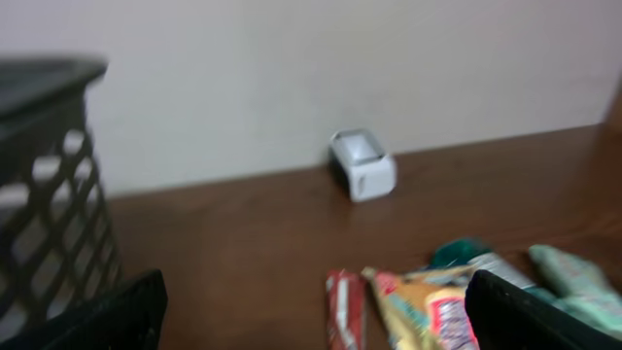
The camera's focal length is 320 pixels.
For alignment with the yellow snack bag near (x=420, y=297), would you move the gripper left or right? Answer: right
Which direction, left or right, aligns the end effector with the red packet near (x=344, y=282)? Answer: right
Tell me how much farther the gripper must advance to line up with the red packet near (x=344, y=282). Give it in m. Answer: 0.213
